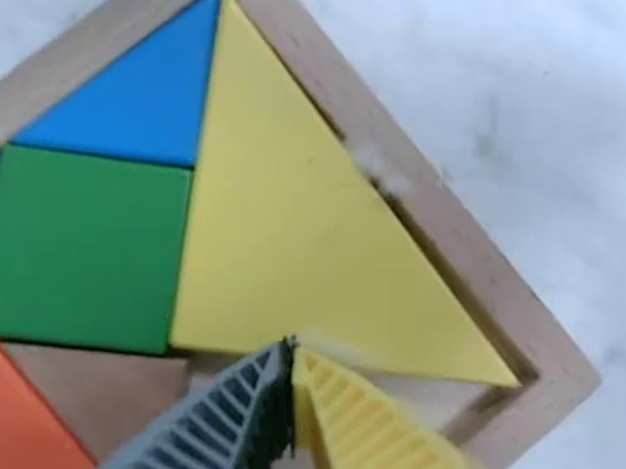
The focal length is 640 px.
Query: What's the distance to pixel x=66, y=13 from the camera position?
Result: 135 millimeters
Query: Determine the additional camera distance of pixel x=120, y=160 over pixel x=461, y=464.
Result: 30 millimeters
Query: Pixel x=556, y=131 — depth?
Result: 140 millimeters
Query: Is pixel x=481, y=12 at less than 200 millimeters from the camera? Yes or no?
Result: yes
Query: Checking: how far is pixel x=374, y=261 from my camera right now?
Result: 127 millimeters
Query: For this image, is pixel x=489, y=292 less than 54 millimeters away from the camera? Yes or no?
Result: no
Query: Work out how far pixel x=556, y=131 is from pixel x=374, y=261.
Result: 51 millimeters
